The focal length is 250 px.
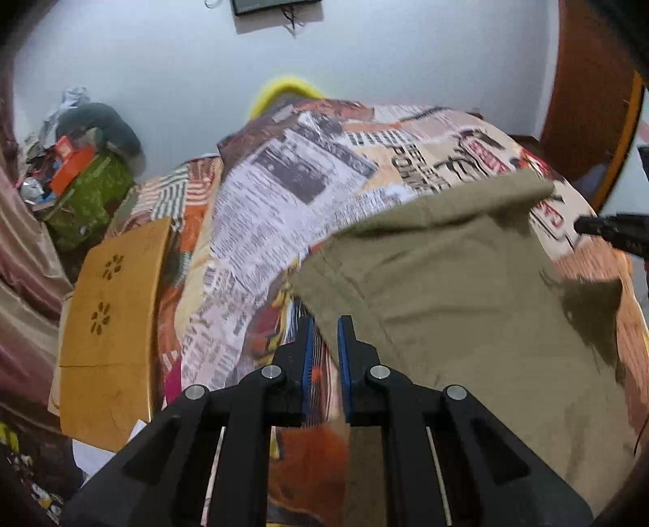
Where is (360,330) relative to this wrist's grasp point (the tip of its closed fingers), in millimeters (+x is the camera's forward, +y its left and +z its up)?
(75, -30, -24)

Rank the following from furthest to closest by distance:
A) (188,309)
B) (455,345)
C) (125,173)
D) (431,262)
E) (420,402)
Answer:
(125,173), (188,309), (431,262), (455,345), (420,402)

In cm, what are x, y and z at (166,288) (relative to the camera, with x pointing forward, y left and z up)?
(42.9, 32.3, -5.5)

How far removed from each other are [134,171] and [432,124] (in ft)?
4.998

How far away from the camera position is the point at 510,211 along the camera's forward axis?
0.252 metres

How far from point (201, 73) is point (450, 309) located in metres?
1.356

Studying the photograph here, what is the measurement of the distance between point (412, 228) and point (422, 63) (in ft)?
4.622

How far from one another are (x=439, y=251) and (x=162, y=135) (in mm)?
1434

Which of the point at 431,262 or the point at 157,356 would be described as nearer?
the point at 431,262

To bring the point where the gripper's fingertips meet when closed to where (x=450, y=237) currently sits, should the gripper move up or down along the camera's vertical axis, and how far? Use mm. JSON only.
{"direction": "up", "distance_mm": 60}

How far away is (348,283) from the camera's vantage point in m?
0.237

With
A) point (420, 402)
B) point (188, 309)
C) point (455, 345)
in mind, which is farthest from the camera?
point (188, 309)

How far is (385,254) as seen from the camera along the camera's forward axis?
0.245 meters

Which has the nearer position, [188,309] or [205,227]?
[188,309]

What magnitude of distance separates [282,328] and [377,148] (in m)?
0.363

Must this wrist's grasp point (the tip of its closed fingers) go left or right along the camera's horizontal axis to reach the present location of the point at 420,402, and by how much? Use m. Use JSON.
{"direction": "right", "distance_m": 0.028}

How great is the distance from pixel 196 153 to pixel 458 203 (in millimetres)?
1377

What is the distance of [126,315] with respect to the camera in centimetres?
34.5

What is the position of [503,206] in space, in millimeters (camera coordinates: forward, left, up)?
(245, -218, 68)

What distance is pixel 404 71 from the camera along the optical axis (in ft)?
3.467

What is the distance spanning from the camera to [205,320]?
255 millimetres

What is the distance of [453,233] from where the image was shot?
0.245 m

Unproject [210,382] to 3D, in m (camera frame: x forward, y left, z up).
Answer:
(0.217, 0.119, -0.125)

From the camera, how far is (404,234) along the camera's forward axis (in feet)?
0.841

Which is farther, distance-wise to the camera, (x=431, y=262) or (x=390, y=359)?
(x=431, y=262)

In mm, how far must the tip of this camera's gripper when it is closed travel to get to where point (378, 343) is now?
84

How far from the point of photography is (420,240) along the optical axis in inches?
9.68
